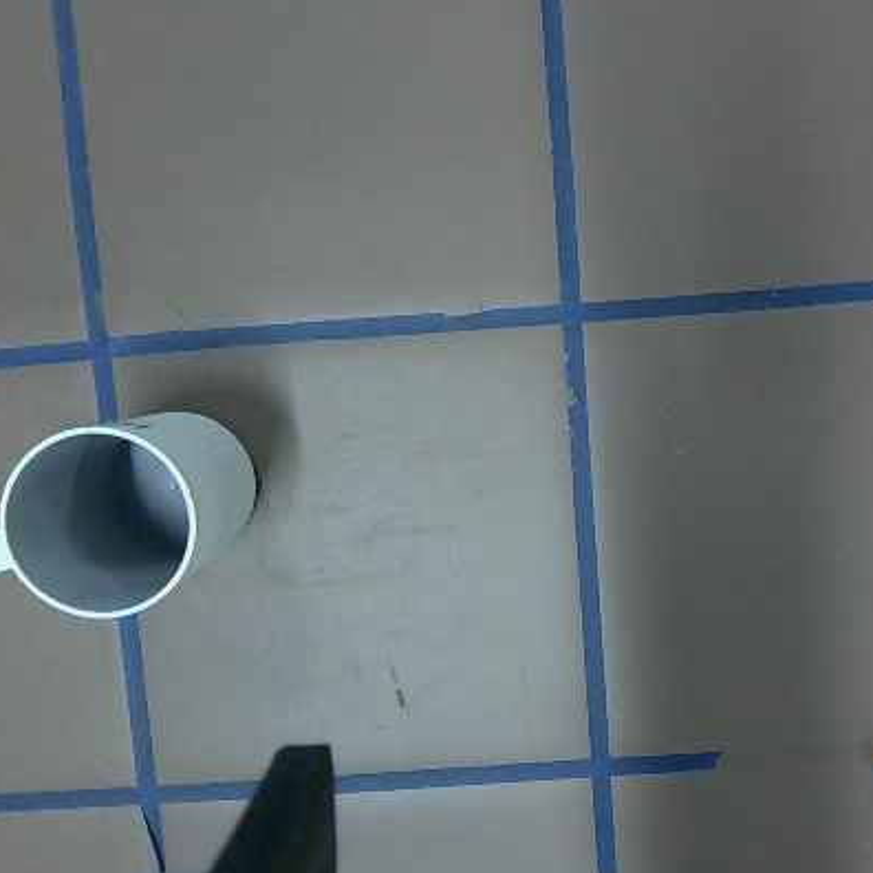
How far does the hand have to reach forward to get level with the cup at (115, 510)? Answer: About 0.356 meters along the axis.
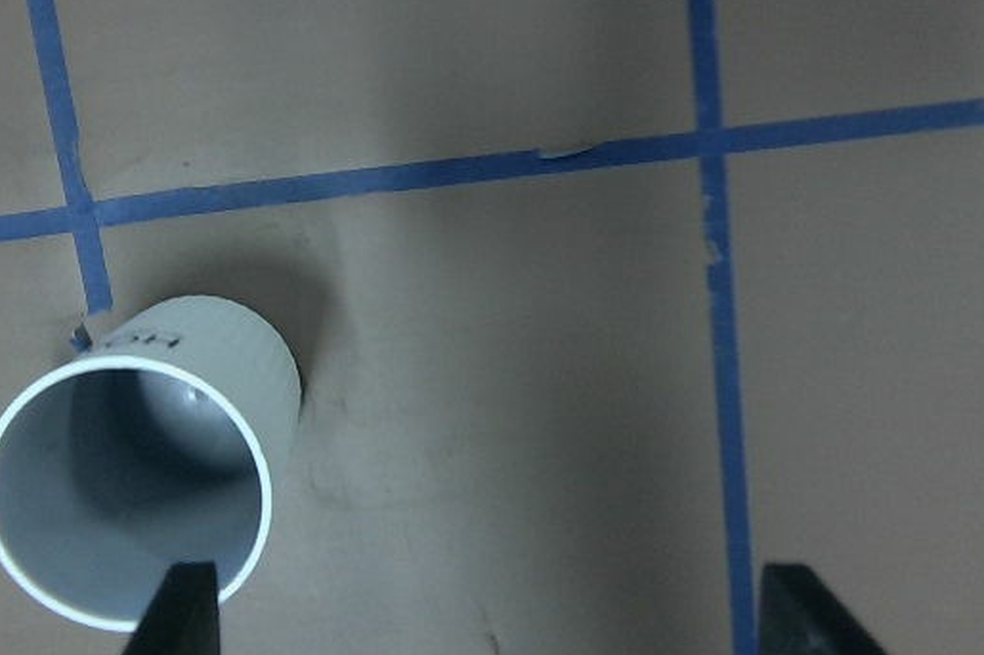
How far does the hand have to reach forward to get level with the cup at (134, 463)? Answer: About 0.132 meters along the axis.
